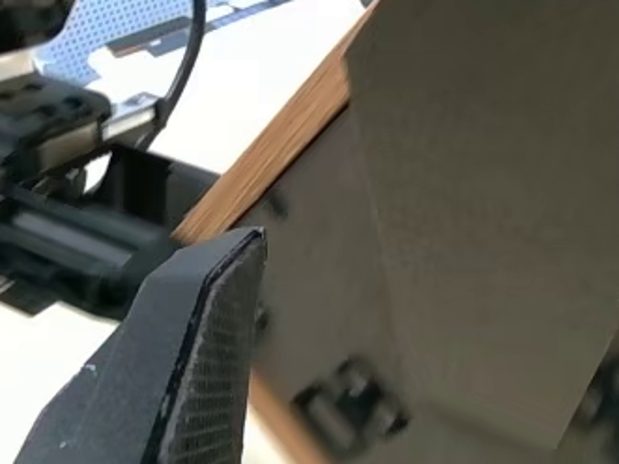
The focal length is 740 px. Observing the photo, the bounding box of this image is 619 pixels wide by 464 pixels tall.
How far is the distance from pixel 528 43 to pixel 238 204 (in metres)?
0.082

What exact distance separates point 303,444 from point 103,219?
0.070 meters

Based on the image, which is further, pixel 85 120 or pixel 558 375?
pixel 85 120

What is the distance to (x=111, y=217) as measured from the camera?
0.180 m

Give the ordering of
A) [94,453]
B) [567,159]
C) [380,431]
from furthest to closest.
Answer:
1. [380,431]
2. [567,159]
3. [94,453]

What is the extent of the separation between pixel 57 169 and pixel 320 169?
0.284ft

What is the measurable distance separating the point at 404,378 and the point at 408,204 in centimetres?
5.5

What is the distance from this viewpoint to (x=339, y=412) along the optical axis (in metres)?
0.164

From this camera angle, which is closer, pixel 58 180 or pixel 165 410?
pixel 165 410

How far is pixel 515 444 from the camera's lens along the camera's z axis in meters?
0.137

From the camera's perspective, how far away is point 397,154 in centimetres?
10.0

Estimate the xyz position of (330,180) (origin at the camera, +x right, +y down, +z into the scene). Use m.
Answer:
(0.004, -0.010, 0.141)

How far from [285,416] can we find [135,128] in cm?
10.1

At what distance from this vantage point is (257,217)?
0.154m

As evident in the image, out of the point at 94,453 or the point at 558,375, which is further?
the point at 558,375

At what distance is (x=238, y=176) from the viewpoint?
0.497ft

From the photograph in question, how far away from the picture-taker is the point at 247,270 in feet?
0.334

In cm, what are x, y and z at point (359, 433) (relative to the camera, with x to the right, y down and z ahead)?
(1.1, 4.3, 16.2)

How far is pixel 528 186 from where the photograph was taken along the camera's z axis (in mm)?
91

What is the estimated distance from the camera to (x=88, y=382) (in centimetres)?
7.0

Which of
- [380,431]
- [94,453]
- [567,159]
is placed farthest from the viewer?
[380,431]

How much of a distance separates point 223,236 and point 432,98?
0.035 m

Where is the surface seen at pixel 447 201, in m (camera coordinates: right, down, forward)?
(0.019, -0.004, 0.100)
